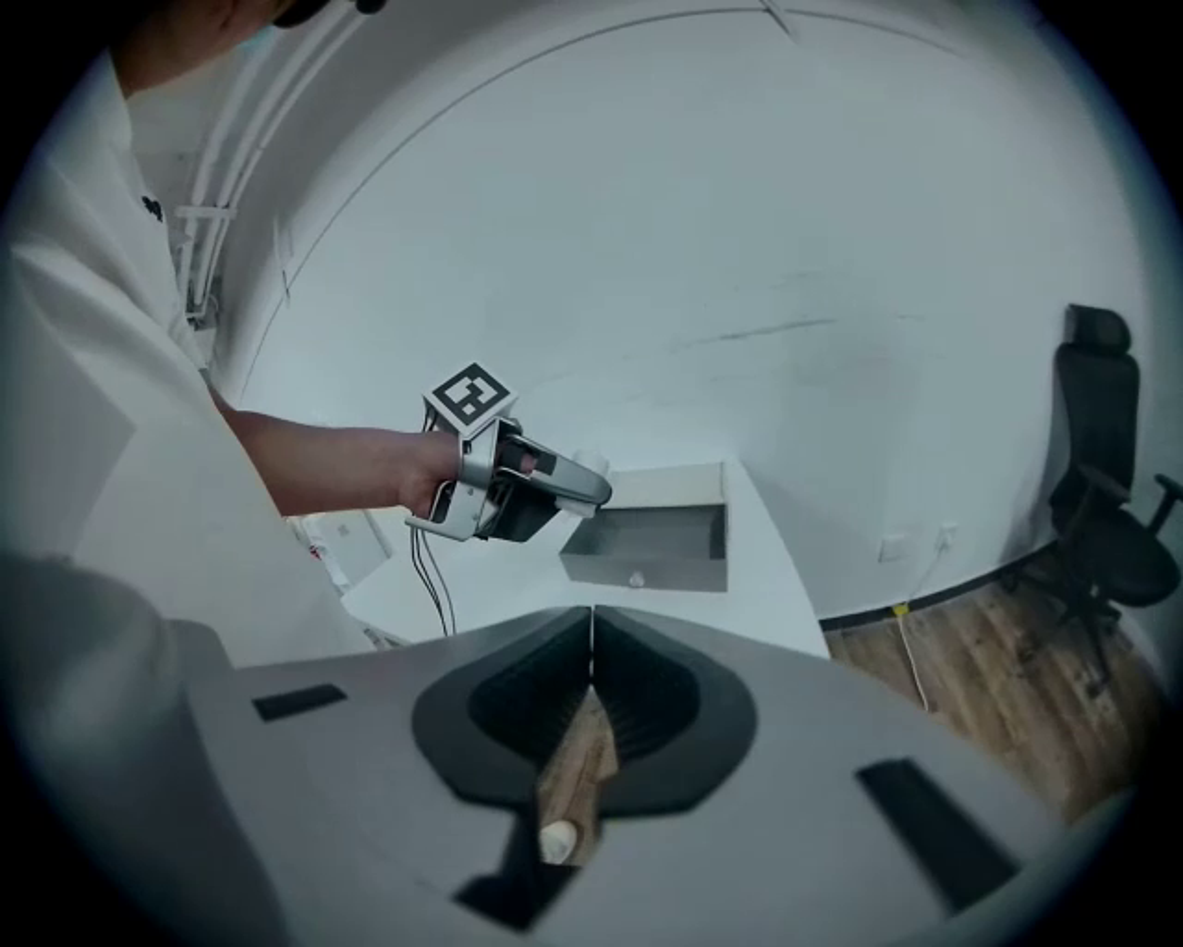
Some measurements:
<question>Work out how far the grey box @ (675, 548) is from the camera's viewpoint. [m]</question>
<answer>0.356 m</answer>
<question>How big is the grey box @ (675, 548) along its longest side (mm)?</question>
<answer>206 mm</answer>
